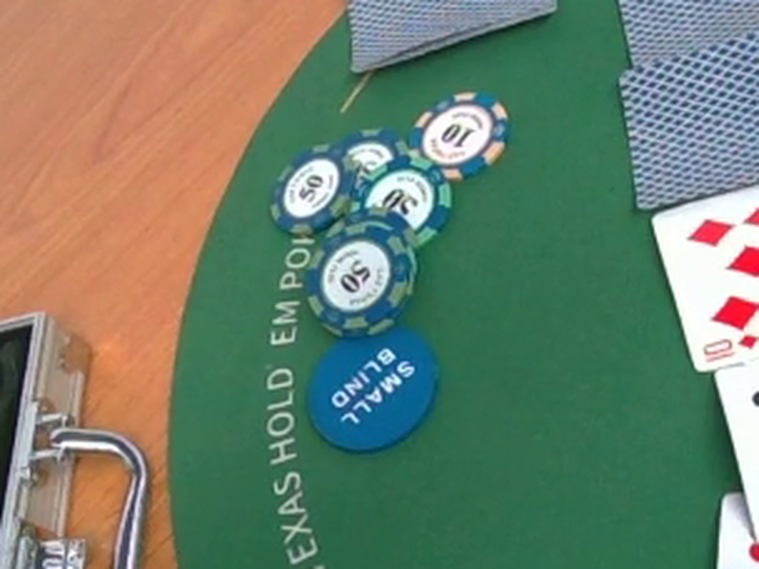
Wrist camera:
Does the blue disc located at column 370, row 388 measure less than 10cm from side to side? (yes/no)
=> yes
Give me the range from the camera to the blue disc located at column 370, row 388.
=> around 34.2cm
